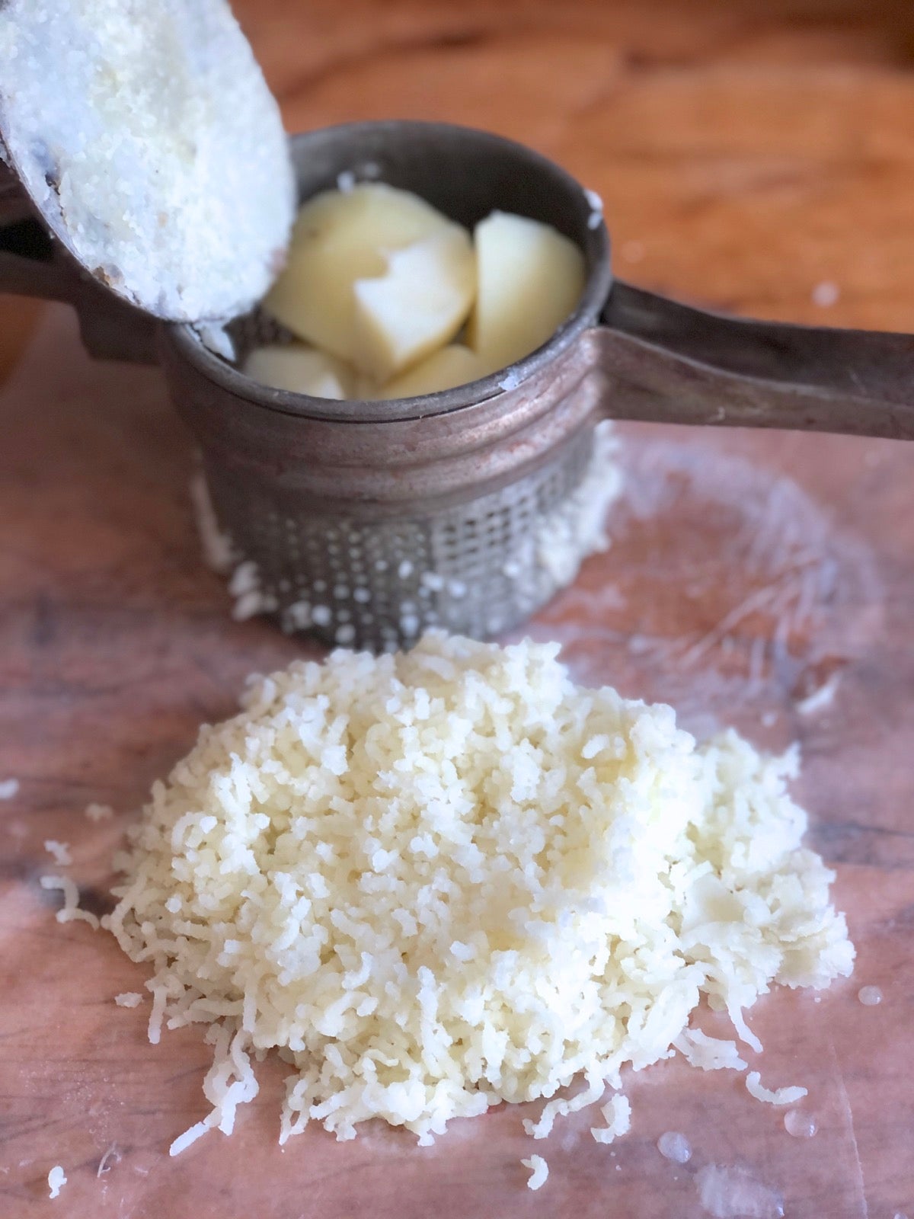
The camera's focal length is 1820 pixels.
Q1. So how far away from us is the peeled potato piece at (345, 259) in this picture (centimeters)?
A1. It's roughly 37.3 centimeters from the lens.

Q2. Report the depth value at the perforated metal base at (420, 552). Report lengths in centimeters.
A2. Looks like 36.3 centimeters.

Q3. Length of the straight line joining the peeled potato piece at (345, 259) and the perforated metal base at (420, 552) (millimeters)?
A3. Estimated: 63 millimeters.

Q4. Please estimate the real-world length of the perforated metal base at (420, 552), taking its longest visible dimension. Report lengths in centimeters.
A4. I'd put the perforated metal base at (420, 552) at 7.6 centimeters.

